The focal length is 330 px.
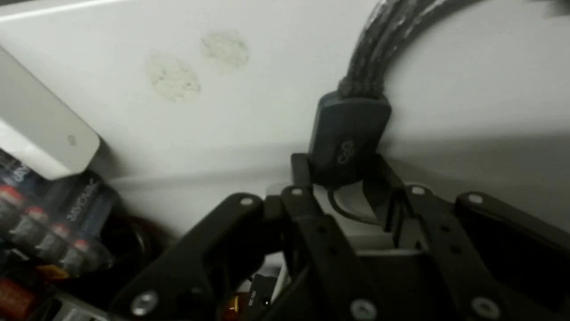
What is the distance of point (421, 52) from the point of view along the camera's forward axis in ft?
0.439

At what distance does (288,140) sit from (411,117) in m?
0.062

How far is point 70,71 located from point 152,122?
42 millimetres

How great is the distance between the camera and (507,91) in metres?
0.144

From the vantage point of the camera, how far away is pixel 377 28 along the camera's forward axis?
0.120 meters

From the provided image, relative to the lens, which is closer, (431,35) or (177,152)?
(431,35)

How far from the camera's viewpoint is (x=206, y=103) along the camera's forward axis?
159 millimetres

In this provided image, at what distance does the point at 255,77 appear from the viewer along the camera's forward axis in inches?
5.72

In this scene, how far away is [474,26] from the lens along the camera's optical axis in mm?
124

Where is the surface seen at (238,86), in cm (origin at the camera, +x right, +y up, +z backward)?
(-2.2, 3.4, -15.0)

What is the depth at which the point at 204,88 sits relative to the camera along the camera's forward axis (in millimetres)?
152

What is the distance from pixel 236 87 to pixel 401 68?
0.239 feet

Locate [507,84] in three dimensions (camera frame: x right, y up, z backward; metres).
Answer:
(0.096, 0.033, -0.142)

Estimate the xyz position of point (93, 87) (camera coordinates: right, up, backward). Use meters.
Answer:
(-0.093, 0.036, -0.158)

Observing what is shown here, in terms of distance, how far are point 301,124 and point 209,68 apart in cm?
5.1

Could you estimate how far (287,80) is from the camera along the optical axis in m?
0.145

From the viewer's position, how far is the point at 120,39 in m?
0.137

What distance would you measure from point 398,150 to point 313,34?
81mm

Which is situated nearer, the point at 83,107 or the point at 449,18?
the point at 449,18
